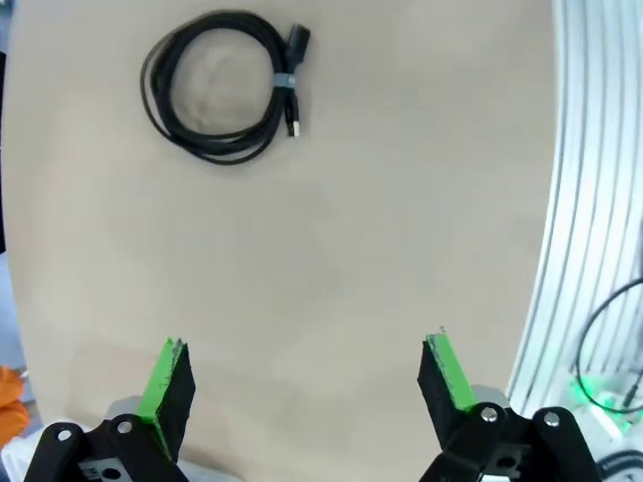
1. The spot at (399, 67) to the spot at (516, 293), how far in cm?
Approximately 22.3 centimetres.
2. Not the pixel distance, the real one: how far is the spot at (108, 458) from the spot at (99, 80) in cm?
Approximately 38.6 centimetres.
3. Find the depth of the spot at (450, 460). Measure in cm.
Approximately 7.7 centimetres.
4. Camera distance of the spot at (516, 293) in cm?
Approximately 34.4 centimetres.
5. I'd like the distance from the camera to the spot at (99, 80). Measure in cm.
Approximately 35.1 centimetres.
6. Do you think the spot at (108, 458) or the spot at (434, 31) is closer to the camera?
The spot at (108, 458).
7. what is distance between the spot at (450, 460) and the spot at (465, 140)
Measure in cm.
Approximately 29.4 centimetres.
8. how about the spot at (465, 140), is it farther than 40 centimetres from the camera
Nope.
